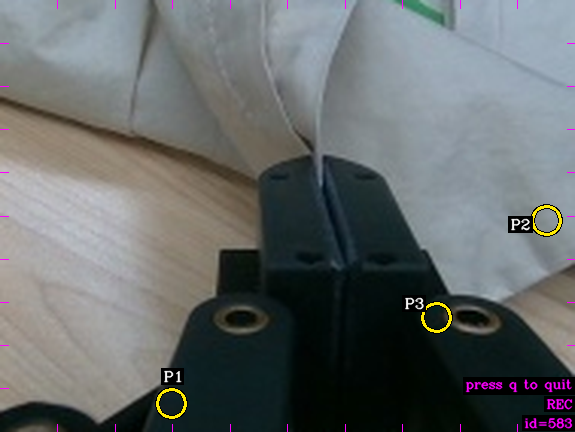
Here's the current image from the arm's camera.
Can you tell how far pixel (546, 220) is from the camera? approx. 17.8cm
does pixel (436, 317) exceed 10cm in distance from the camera no
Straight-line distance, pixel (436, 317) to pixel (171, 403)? approx. 3.2cm
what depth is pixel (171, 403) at approx. 6.1cm
